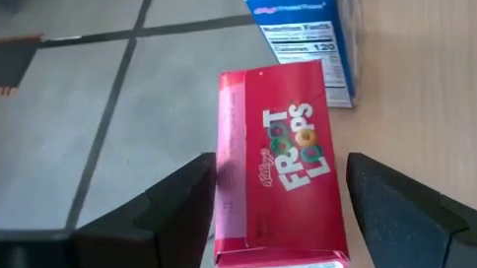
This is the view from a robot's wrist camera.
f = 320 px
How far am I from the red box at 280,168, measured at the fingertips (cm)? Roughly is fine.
1 centimeter.

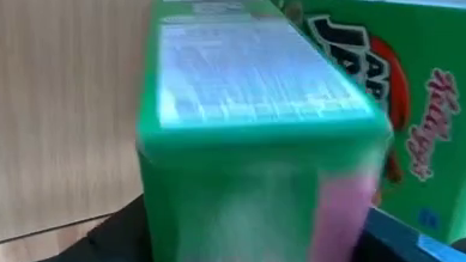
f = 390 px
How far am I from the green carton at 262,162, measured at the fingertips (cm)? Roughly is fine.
5 centimeters.

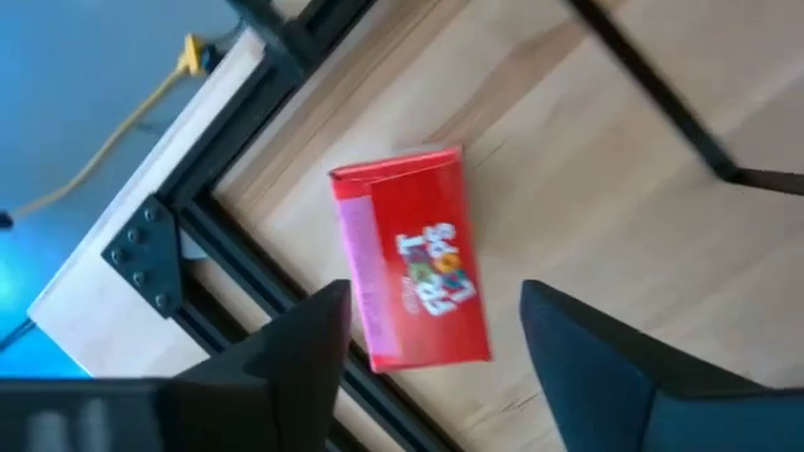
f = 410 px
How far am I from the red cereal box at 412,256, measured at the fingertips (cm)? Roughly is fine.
2 centimeters.

